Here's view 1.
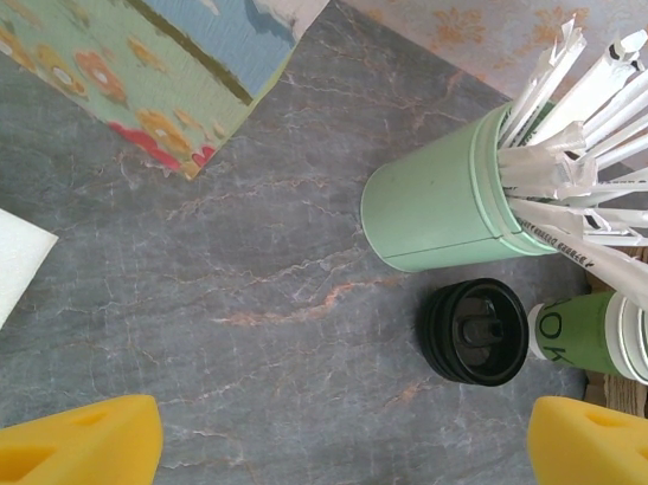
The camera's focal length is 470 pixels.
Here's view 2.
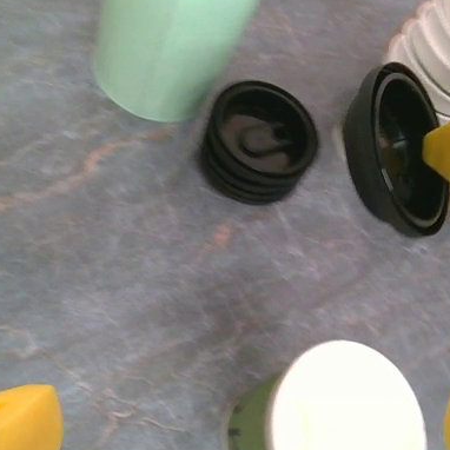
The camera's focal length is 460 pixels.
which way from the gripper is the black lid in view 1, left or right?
Right.

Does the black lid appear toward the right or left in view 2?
Right.

